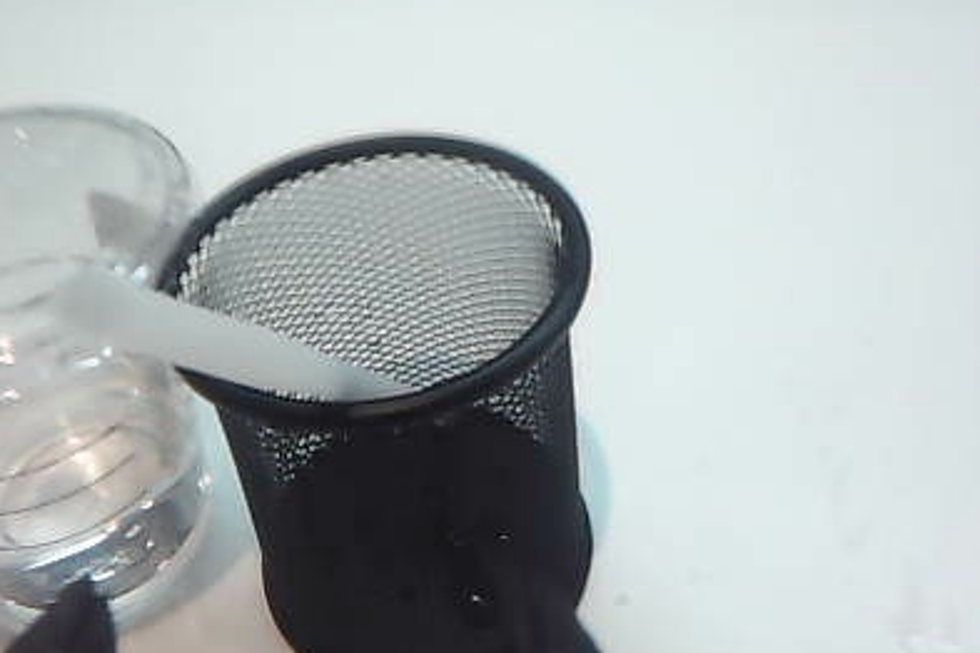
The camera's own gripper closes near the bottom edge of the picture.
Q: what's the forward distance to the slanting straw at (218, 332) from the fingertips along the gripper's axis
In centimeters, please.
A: approximately 11.2 cm
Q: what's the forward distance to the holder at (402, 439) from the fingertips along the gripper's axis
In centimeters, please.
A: approximately 9.5 cm
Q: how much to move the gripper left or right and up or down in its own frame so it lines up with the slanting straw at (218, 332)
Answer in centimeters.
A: 3.5 cm to the left, 6.0 cm down
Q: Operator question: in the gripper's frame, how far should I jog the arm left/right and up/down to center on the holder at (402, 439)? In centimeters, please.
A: 0.2 cm to the right, 7.1 cm down
